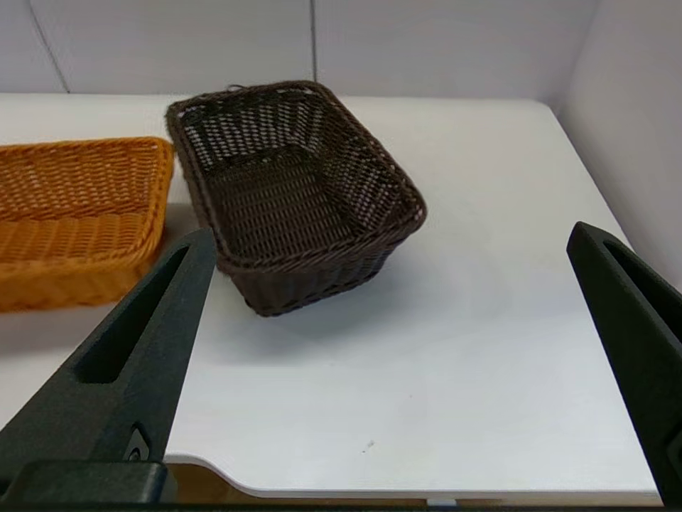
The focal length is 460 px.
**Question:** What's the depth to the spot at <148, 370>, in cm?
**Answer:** 8.3 cm

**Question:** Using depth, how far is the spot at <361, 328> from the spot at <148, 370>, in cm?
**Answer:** 35.4 cm

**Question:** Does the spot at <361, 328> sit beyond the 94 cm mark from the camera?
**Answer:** no

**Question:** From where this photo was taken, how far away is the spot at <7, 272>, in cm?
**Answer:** 37.0 cm

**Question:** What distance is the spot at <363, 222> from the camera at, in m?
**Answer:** 0.510 m

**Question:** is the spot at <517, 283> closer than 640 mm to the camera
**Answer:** yes

